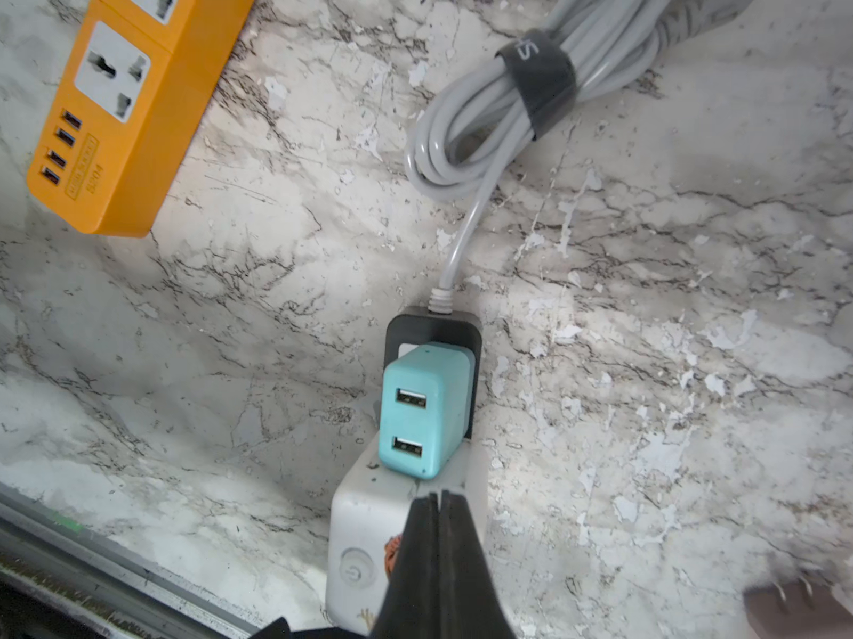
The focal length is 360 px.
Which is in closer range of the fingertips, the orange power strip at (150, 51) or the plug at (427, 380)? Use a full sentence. Of the orange power strip at (150, 51) and the plug at (427, 380), the one the claw is nearest to is the plug.
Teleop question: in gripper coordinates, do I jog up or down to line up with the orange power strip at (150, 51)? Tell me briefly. Move up.
